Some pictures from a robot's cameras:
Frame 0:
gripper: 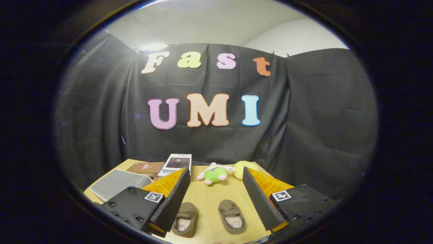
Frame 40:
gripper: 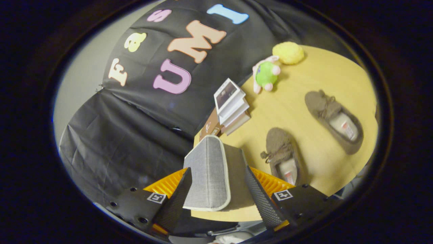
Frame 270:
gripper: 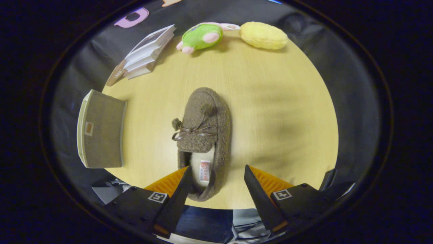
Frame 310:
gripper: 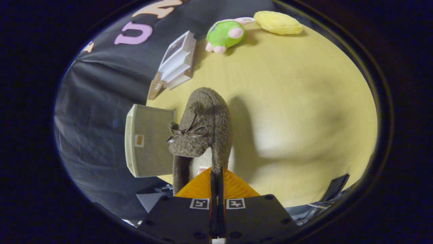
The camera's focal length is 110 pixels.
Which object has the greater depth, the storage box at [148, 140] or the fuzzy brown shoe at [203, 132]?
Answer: The storage box
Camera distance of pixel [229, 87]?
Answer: About 0.29 m
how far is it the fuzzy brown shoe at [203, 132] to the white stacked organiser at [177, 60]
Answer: About 0.40 m
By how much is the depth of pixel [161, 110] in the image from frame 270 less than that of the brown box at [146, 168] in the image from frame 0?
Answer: 0.33 m
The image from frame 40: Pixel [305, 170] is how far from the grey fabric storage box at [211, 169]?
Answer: About 0.25 m
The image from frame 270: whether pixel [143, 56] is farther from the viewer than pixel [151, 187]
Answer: Yes
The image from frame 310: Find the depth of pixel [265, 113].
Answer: About 0.22 m
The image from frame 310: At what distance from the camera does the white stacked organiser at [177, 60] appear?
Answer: About 0.35 m
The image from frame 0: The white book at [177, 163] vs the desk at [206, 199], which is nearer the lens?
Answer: The desk
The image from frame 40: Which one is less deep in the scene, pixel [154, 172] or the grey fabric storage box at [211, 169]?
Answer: The grey fabric storage box at [211, 169]
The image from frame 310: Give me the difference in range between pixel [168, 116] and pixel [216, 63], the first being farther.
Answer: About 0.06 m
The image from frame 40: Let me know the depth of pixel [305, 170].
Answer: About 0.20 m
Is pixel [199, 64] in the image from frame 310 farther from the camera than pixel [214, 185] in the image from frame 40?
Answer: Yes
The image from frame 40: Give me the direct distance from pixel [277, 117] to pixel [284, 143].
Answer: About 0.18 m
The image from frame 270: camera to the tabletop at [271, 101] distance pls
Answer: About 0.24 m
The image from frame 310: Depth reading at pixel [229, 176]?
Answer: About 0.11 m
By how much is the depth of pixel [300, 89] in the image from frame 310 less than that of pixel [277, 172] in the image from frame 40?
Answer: 0.04 m
